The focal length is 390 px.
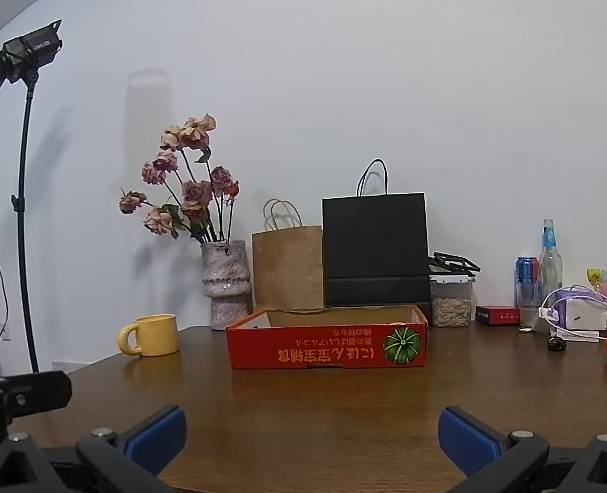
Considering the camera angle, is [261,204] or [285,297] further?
[261,204]

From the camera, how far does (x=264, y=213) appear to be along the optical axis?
3.641 feet

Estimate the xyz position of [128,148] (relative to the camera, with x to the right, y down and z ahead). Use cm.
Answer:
(-60.9, -36.5, 125.0)

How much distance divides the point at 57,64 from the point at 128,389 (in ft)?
5.392

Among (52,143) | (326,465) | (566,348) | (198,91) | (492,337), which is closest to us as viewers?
(326,465)

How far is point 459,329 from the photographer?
83.8 centimetres

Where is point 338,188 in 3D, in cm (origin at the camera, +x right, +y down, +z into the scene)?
(9.4, -15.9, 105.8)

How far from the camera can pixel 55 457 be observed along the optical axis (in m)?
0.068

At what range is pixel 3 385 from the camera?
0.116 m

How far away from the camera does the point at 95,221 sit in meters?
1.284

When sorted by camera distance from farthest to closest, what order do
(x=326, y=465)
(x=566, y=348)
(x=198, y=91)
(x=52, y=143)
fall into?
(x=52, y=143), (x=198, y=91), (x=566, y=348), (x=326, y=465)

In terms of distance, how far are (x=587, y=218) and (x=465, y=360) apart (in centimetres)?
65.8

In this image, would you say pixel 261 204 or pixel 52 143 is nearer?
pixel 261 204

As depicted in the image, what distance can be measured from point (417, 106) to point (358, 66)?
212 mm

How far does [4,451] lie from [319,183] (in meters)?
1.043

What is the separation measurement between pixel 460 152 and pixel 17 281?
5.924ft

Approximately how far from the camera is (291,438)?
1.167 ft

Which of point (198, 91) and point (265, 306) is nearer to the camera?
point (265, 306)

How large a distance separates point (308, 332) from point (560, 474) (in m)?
0.546

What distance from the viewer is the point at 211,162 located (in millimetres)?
1161

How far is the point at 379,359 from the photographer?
22.85 inches

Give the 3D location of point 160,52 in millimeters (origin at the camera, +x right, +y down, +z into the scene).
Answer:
(-512, -733, 1233)

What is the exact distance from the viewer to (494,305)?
0.939 metres
